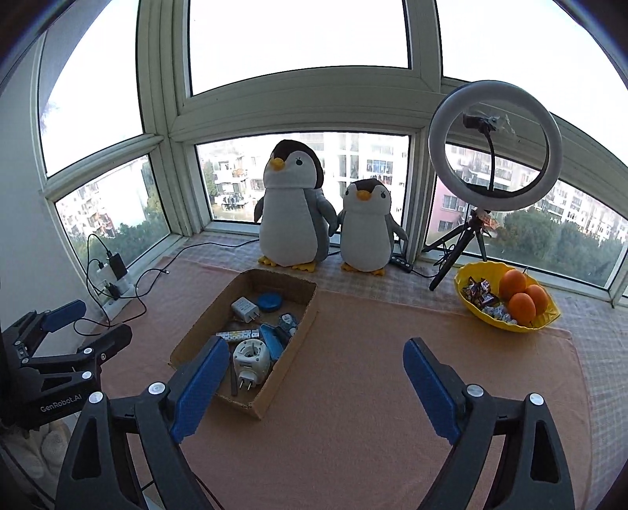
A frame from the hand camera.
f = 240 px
**Question:** how far away is the spot at <165, 327> from the camera in this shot
A rough figure will do.
**Answer:** The depth of the spot at <165, 327> is 45 cm.

**Question:** how far away is the spot at <422, 141> from the camera in this shot
A rough figure will do.
**Answer:** The depth of the spot at <422, 141> is 41 cm.

**Question:** how far away is the spot at <333, 126> from the camera in this shot
A rough figure will do.
**Answer:** The depth of the spot at <333, 126> is 47 cm.

**Question:** how far away is the spot at <342, 127> from the camera in this shot
A rough figure will do.
**Answer:** The depth of the spot at <342, 127> is 47 cm.

**Question:** how far away is the spot at <408, 168> from the camera in this shot
A rough figure will do.
**Answer:** The depth of the spot at <408, 168> is 50 cm.

**Question:** how far away is the spot at <376, 172> from the camera in this shot
A rough figure will do.
**Answer:** The depth of the spot at <376, 172> is 54 cm.

**Question:** Could you estimate how far the spot at <390, 128> is from the camera? A rough figure will do.
**Answer:** Relative to the camera, the spot at <390, 128> sits at a depth of 43 cm.

**Question:** how far away is the spot at <165, 327> from the spot at <376, 172>
A rough figure will do.
**Answer:** The distance separating the spot at <376, 172> and the spot at <165, 327> is roughly 61 cm.

